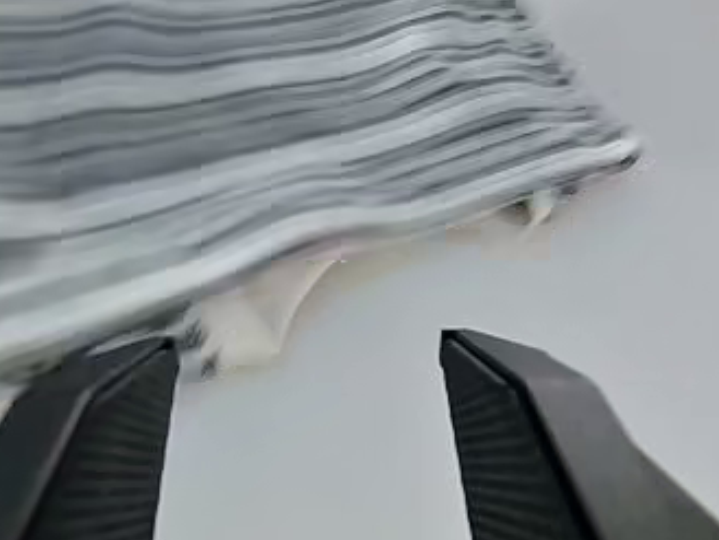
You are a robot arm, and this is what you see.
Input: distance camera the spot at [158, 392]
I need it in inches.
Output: 3.6 in
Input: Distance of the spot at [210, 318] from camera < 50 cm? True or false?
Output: True
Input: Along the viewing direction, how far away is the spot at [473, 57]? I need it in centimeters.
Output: 28.2 cm
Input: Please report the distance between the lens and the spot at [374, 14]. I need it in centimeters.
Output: 27.3 cm
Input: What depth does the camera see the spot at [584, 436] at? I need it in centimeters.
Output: 6.8 cm
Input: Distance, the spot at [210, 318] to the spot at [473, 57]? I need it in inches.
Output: 6.5 in
